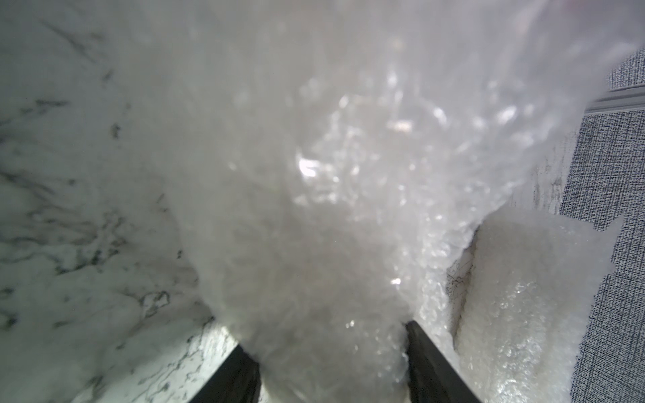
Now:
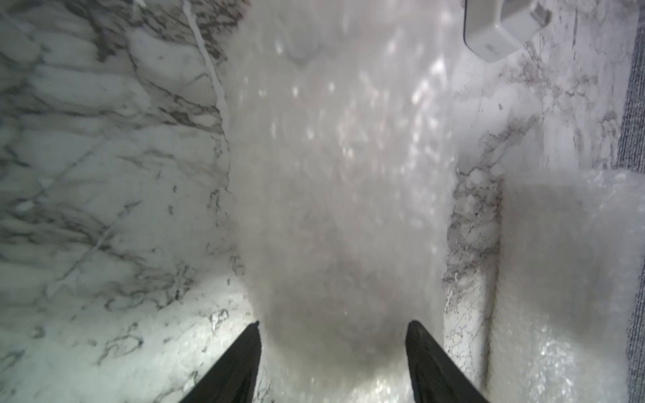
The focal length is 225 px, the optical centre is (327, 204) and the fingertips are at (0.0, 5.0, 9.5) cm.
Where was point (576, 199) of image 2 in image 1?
[548, 242]
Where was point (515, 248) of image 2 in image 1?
[487, 278]
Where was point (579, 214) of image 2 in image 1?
[548, 256]
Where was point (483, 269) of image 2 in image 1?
[453, 297]
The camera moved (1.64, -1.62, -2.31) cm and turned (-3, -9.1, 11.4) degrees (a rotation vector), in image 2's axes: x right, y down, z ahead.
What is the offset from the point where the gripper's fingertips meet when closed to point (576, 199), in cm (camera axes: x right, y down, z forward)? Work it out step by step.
In image 1: (548, 242)
Lens distortion: small
Corrected for the turn = (548, 242) rotated by (3, 9.1, -11.4) degrees = (634, 179)
Parallax in x = 634 - 576 = 58 px
Pixels from centre = 634 - 327 = 307 px
Depth = (focal length · move right - pixels from centre · move ahead) / parallax = (225 · 1.64 - 307 · (-2.31)) / 58 = (369 - (-709.17)) / 58 = 1078.17 / 58 = 18.6 cm
Right of the camera = (x - centre x) · depth / focal length = (576 - 327) · 18.6 / 225 = 20.6 cm
Down from the camera = (y - centre y) · depth / focal length = (199 - 204) · 18.6 / 225 = -0.4 cm
From the fingertips = (right, down, depth) - fingertips = (20.6, -0.4, 18.6) - (0.0, 5.0, 9.5) = (20.6, -5.4, 9.1) cm
Is that point where the fingertips would close? no
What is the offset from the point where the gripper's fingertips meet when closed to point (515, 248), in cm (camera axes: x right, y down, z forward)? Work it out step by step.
In image 1: (487, 278)
Lens distortion: small
Corrected for the turn = (487, 278) rotated by (3, 9.1, -11.4) degrees = (558, 234)
Parallax in x = 558 - 515 = 43 px
Pixels from centre = 558 - 327 = 231 px
Depth = (focal length · move right - pixels from centre · move ahead) / parallax = (225 · 1.64 - 231 · (-2.31)) / 43 = (369 - (-533.61)) / 43 = 902.61 / 43 = 21.0 cm
Right of the camera ≈ 17.6 cm
Down from the camera ≈ 3.8 cm
From the fingertips = (right, down, depth) - fingertips = (17.6, 3.8, 21.0) - (0.0, 5.0, 9.5) = (17.6, -1.2, 11.5) cm
Is that point where the fingertips would close? no
